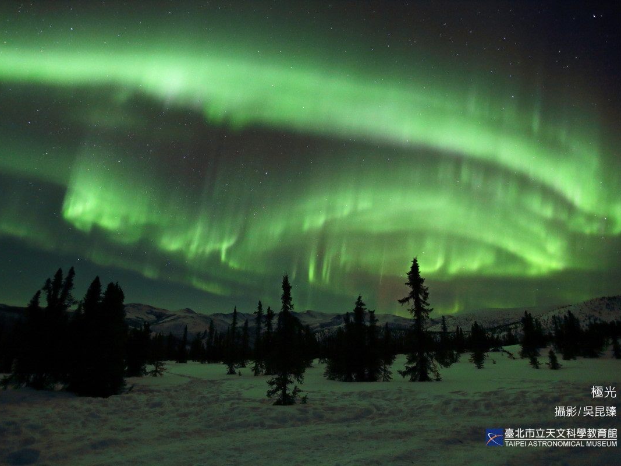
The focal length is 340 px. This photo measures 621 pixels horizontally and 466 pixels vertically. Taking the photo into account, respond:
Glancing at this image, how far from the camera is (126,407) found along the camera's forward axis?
1971cm

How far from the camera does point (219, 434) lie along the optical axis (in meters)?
13.2

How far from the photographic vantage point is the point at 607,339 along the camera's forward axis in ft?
250

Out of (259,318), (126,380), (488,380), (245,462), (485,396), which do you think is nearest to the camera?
(245,462)

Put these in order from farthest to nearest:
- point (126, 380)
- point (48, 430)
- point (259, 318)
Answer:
point (259, 318) → point (126, 380) → point (48, 430)

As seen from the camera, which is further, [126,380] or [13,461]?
[126,380]

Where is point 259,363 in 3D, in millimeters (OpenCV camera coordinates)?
(-8127, 20813, 52722)

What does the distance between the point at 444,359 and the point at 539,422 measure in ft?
142

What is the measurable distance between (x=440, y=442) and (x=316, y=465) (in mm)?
4801

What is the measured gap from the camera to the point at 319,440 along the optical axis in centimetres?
1187

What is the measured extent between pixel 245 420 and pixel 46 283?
76.0ft

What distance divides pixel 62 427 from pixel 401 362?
66278 millimetres

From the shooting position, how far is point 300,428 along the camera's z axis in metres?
14.0

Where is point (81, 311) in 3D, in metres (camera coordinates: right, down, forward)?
(-20.01, 6.97, 28.37)

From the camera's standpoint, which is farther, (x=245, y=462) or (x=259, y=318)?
(x=259, y=318)

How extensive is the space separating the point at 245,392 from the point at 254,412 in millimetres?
10688

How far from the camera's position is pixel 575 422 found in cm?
1445

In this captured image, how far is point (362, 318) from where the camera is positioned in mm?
42348

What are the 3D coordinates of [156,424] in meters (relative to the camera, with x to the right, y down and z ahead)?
(-7.13, 8.88, 15.14)

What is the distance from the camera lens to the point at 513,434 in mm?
12462

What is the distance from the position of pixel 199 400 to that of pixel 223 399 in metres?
1.53

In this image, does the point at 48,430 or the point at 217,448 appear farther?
the point at 48,430

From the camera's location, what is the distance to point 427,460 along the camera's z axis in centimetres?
949
